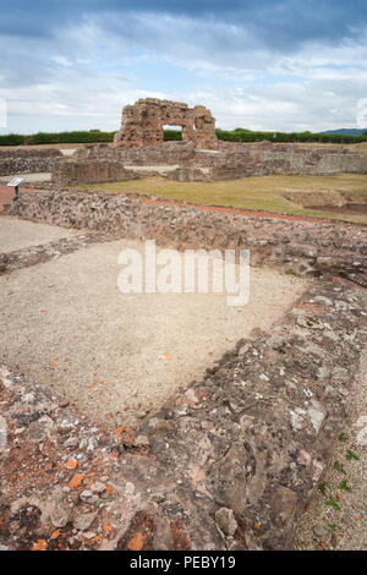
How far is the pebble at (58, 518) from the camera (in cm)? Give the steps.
Edge pixels: (59, 505), (59, 528)
Physical span ≈ 13.7 cm
Span in the image = 528 − 505 = 23 px
Focal length ≈ 350 px
Distance from the camera = focal length × physical span ÷ span in the image = 350 × 13.7 ÷ 23 = 208.5 cm
